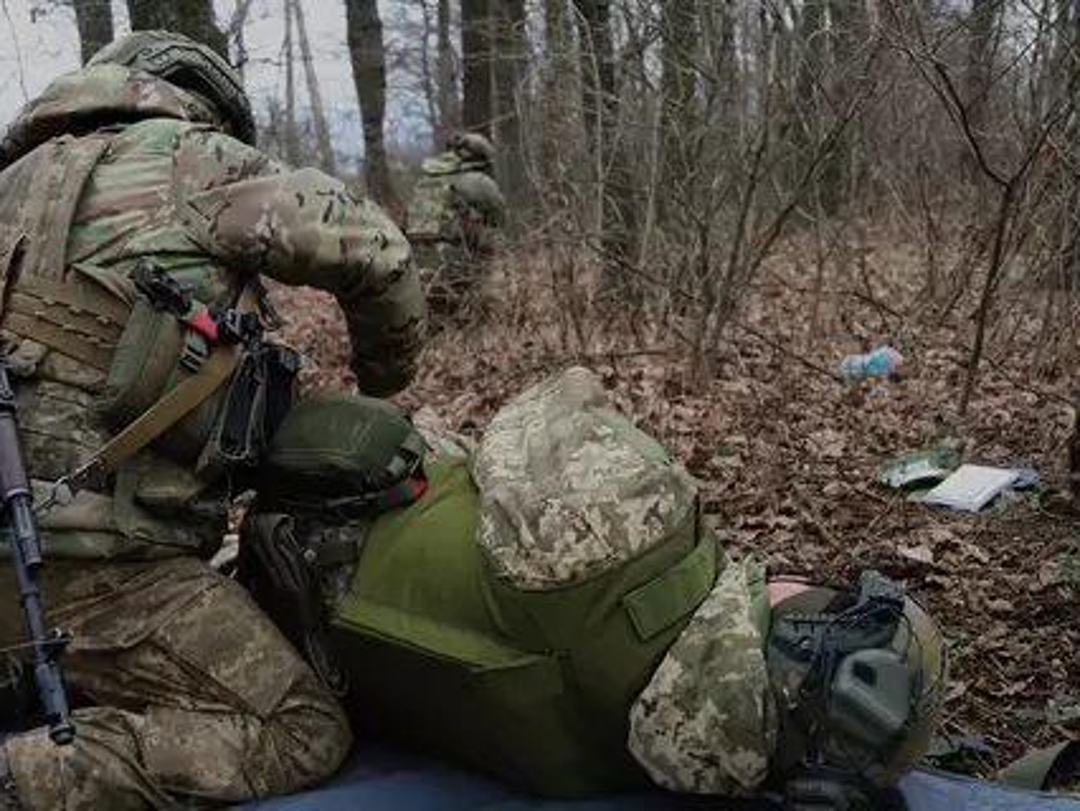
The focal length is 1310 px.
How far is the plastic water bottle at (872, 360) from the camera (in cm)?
647.7
